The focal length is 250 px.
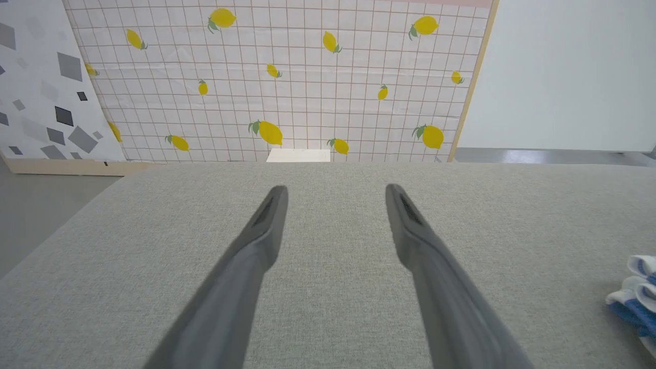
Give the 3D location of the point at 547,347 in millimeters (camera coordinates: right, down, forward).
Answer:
(159, 124, 172)

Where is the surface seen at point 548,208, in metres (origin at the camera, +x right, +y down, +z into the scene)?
(0.278, 0.041, 0.307)

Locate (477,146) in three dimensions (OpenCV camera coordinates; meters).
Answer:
(0.660, -0.129, 1.095)

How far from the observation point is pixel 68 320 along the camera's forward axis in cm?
18.9

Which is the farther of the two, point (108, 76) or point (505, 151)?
point (505, 151)

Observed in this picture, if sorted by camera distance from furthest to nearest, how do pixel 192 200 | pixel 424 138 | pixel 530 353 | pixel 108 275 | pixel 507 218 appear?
pixel 424 138 → pixel 192 200 → pixel 507 218 → pixel 108 275 → pixel 530 353

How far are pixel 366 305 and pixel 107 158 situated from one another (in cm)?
117.6

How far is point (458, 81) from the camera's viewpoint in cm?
81.0

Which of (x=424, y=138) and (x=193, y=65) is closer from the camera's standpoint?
(x=193, y=65)

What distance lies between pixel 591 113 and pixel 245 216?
1.457 meters

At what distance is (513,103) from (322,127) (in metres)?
0.779

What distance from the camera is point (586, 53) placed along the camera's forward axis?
34.69 inches

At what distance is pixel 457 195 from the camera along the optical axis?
0.329 meters

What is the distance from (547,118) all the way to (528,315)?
1.191m

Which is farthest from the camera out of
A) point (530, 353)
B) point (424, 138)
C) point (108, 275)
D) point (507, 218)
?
point (424, 138)

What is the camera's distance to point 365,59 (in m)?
0.774

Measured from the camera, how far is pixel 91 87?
805mm

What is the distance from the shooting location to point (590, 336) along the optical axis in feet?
0.577

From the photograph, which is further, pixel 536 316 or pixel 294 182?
pixel 294 182

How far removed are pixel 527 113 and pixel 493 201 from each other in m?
0.974

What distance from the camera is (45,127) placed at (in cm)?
88.0

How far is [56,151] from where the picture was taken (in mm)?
939

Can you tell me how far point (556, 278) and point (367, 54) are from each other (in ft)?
2.380
